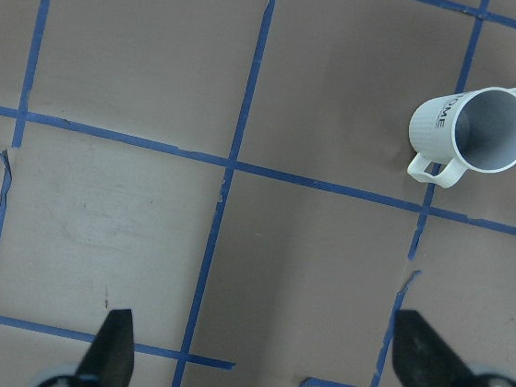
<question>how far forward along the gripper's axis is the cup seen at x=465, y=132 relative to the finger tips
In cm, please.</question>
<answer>~35.1 cm</answer>
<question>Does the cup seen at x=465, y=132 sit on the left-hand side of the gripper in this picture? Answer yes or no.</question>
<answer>no</answer>
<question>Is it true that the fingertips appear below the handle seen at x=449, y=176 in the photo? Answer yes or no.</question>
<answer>yes</answer>
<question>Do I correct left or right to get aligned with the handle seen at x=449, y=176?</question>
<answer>right</answer>
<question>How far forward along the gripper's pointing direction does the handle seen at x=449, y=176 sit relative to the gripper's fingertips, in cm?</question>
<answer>~26.7 cm</answer>
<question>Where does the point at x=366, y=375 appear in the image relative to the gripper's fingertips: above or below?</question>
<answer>below</answer>
